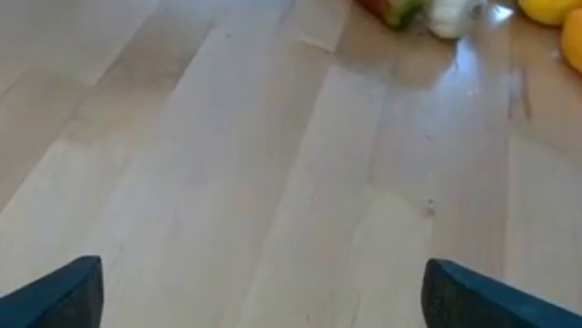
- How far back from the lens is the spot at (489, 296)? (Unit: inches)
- about 4 inches
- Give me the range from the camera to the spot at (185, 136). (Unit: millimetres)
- about 330 millimetres
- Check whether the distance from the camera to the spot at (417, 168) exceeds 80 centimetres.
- no
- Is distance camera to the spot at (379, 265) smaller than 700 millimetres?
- yes
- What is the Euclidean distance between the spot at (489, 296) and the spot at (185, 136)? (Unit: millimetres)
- about 263 millimetres
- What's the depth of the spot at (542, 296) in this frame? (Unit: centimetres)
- about 33 centimetres
